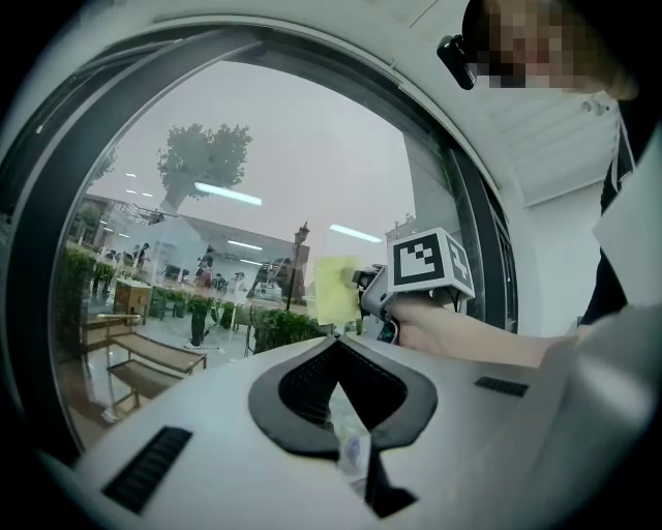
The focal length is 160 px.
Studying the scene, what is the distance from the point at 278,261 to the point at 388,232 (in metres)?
0.530

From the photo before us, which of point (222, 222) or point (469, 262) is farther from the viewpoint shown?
point (469, 262)

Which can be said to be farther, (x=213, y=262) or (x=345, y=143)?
(x=345, y=143)

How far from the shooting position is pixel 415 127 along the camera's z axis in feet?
3.063

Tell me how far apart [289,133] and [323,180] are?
311 millimetres

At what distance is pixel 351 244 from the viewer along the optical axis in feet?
2.134

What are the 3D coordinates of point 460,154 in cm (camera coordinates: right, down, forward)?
(101.8, -85.4, 88.1)

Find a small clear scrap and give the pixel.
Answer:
[352, 447]

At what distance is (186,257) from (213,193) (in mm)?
243

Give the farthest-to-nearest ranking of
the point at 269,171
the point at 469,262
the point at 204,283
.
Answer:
the point at 469,262, the point at 269,171, the point at 204,283

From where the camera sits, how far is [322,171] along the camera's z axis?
2.140ft

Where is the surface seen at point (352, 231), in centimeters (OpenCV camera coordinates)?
(8.5, -13.3, 66.1)

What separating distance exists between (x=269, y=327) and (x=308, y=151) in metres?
0.765

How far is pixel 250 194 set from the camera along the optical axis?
1.688 ft

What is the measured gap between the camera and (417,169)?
0.922 metres

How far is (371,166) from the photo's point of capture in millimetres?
771

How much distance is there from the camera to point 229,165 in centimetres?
48.6

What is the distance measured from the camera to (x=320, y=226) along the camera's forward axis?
2.001 feet
